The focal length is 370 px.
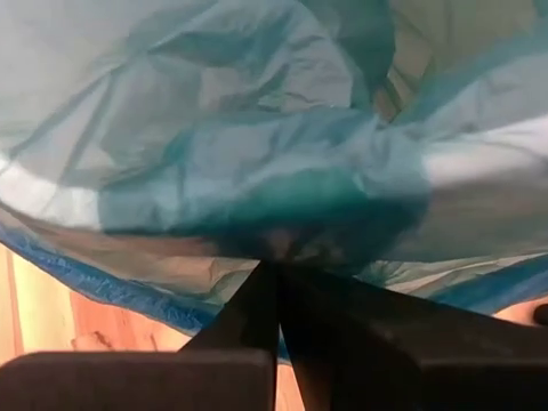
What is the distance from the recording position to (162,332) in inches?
12.21

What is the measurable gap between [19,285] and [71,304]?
5.7 cm

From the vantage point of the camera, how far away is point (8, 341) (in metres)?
0.310

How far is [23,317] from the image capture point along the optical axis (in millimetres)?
317

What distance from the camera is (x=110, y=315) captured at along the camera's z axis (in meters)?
0.316

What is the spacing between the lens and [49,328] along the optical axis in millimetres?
313

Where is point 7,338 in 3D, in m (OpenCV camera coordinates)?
(-0.242, 0.121, 0.311)

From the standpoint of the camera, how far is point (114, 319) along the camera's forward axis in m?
0.315

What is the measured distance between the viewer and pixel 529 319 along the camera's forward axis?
0.302m

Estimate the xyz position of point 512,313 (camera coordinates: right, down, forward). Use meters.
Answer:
(0.184, 0.084, 0.304)

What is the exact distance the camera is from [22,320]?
31.6 centimetres

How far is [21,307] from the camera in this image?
1.049ft

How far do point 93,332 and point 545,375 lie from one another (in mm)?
344

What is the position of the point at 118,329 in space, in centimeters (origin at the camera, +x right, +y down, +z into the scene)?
(-13.7, 10.9, 31.2)
